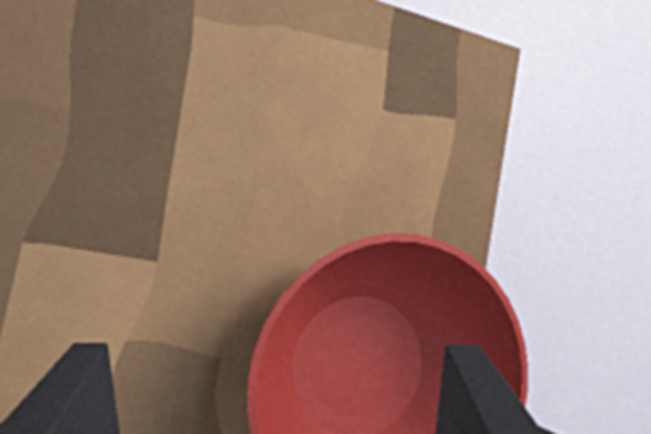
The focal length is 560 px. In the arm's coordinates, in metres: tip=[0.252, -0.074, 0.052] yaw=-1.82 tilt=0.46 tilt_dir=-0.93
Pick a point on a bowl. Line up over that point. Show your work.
Bowl: pixel (372, 381)
Spot straight below the gripper: (202, 318)
Offset right in the image ≈ 0.077 m
Offset up in the image ≈ -0.031 m
Image right, in the arm's axes = (cos(yaw), sin(yaw)) = (cos(-1.82), sin(-1.82)) = (-0.247, -0.969)
Image up, in the arm's axes = (-sin(yaw), cos(yaw)) = (0.969, -0.247)
Move = offset right × image right + offset up × image up = 0.077 × (-0.247, -0.969) + (-0.031) × (0.969, -0.247) = (-0.049, -0.067) m
New position = tip + move = (0.252, -0.074) + (-0.049, -0.067) = (0.203, -0.141) m
Length of the move = √((-0.049)² + (-0.067)²) = 0.083 m
Already lined up (within 0.02 m)? 0.083 ≥ 0.02, so no
